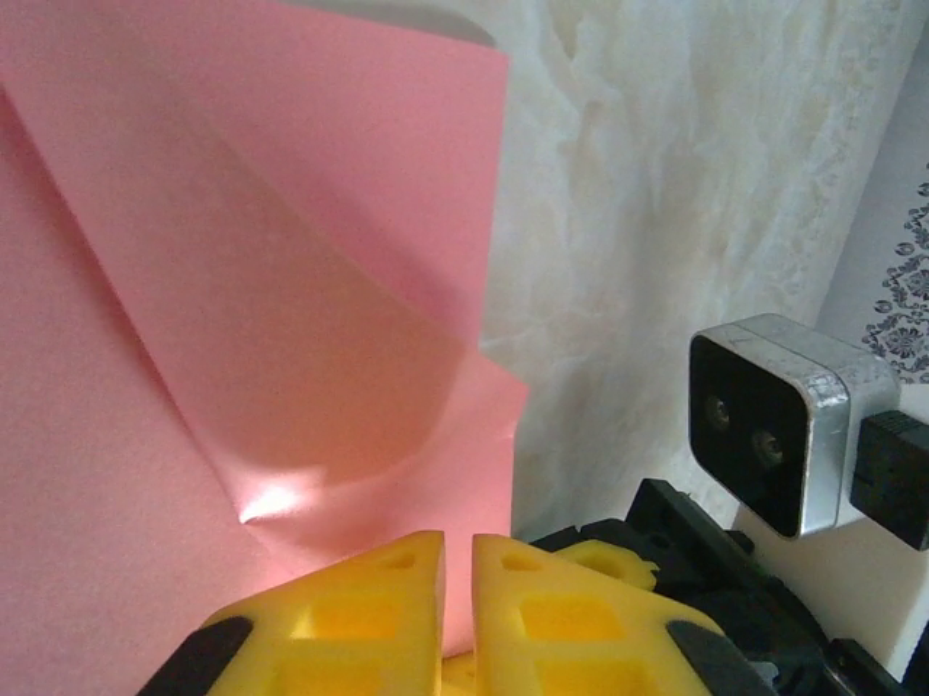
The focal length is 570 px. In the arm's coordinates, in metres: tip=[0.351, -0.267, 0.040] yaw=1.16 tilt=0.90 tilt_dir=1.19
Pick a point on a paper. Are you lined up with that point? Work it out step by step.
Paper: pixel (262, 290)
Where the gripper would land if lowered straight down: (388, 518)
Gap right in the picture ≈ -0.017 m
Gap up in the picture ≈ 0.047 m
Picture right, in the arm's axes = (cos(yaw), sin(yaw)) = (cos(1.16), sin(1.16)) = (0.399, 0.917)
Picture up, in the arm's axes = (-sin(yaw), cos(yaw)) = (-0.917, 0.399)
Move = gap right × picture right + gap up × picture up = -0.017 × (0.399, 0.917) + 0.047 × (-0.917, 0.399) = (-0.050, 0.003) m
New position = tip + move = (0.351, -0.267) + (-0.050, 0.003) = (0.301, -0.264) m
Length of the move = √((-0.050)² + 0.003²) = 0.050 m
Lined up (within 0.02 m)? 0.050 ≥ 0.02, so no
